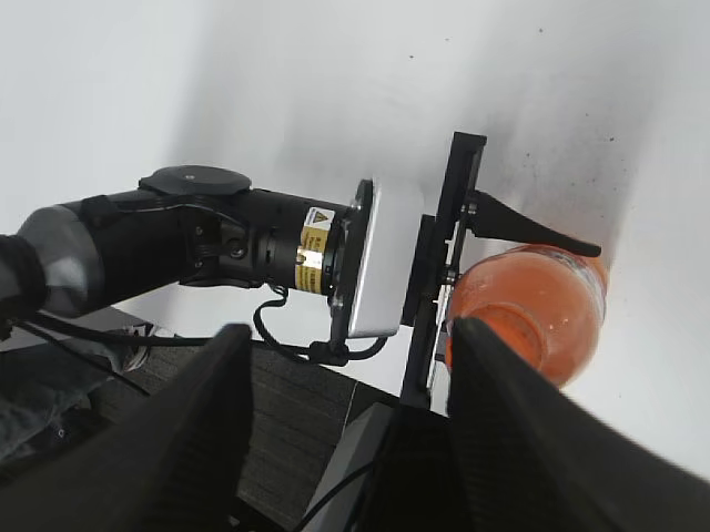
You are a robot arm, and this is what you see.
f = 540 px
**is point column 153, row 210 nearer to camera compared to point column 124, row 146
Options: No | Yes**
Yes

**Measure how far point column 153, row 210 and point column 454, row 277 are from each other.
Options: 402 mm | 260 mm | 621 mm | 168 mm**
168 mm

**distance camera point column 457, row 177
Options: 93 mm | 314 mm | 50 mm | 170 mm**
314 mm

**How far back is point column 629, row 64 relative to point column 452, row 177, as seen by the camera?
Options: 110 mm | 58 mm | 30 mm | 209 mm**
58 mm

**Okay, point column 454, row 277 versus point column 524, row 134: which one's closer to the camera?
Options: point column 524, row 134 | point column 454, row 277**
point column 454, row 277

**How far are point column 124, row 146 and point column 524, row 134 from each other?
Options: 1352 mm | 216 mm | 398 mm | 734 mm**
398 mm

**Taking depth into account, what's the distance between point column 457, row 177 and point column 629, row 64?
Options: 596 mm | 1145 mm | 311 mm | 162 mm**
162 mm

